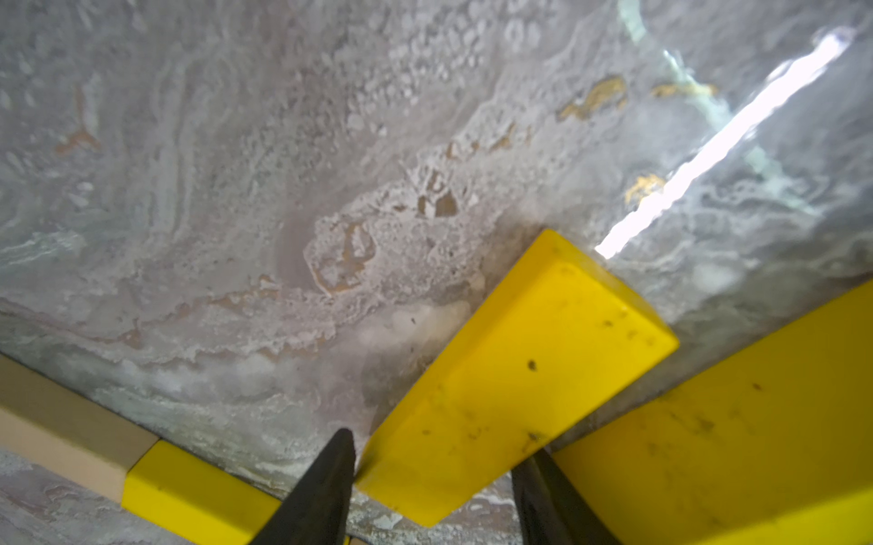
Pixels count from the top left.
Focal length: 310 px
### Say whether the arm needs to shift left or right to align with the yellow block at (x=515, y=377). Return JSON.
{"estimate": "right"}

